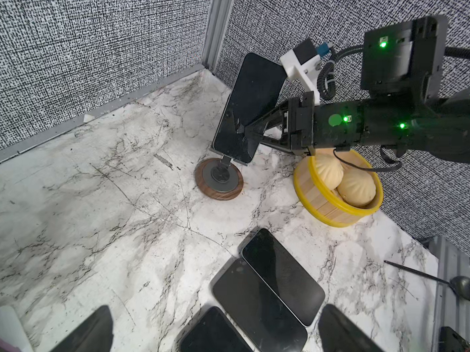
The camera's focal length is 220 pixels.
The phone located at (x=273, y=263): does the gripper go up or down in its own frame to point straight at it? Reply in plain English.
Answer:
To aim directly at the phone located at (x=273, y=263), the end effector must shift, in its own frame, down.
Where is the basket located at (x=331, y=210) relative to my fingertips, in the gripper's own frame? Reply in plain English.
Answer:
Shift 22.4 cm to the right, 13.6 cm down and 30.0 cm forward.
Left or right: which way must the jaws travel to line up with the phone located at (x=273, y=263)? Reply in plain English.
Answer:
The phone located at (x=273, y=263)? right.
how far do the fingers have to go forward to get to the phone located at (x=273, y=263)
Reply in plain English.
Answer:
About 22.0 cm, forward only.
